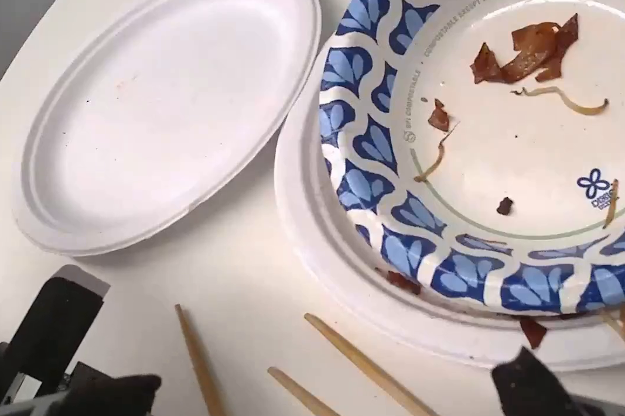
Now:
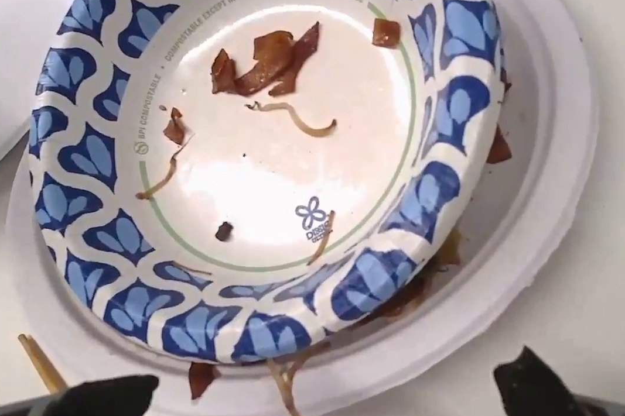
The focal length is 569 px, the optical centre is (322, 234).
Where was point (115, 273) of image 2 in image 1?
[431, 244]
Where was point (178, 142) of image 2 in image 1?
[444, 129]
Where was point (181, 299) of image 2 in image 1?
[501, 263]
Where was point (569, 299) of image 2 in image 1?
out of view
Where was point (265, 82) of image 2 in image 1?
[529, 70]
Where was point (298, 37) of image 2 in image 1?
[560, 27]
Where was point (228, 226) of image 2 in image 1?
[508, 201]
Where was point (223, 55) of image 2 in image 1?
[484, 48]
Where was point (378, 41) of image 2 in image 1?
out of view
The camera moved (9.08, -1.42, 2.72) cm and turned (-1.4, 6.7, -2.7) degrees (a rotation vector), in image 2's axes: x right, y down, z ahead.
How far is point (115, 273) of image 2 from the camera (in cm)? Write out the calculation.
In image 1: (431, 244)
Lens distortion: small
Without the rotation = (431, 244) rotated by (1.4, -6.7, 2.7) degrees = (363, 234)
Parallax in x = 363 − 115 = 248 px
Pixels from centre = 363 − 322 = 41 px
Depth = (focal length × move right − pixels from centre × move ahead) / parallax = (569 × 9.08 − 41 × 2.72) / 248 = (5166.52 − 111.52) / 248 = 5055 / 248 = 20.4 cm
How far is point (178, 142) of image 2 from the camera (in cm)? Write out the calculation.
In image 1: (444, 129)
Lens distortion: small
Without the rotation = (444, 129) rotated by (1.4, -6.7, 2.7) degrees = (381, 121)
Parallax in x = 381 − 178 = 203 px
Pixels from centre = 381 − 322 = 59 px
Depth = (focal length × move right − pixels from centre × move ahead) / parallax = (569 × 9.08 − 59 × 2.72) / 203 = (5166.52 − 160.48) / 203 = 5006.04 / 203 = 24.7 cm
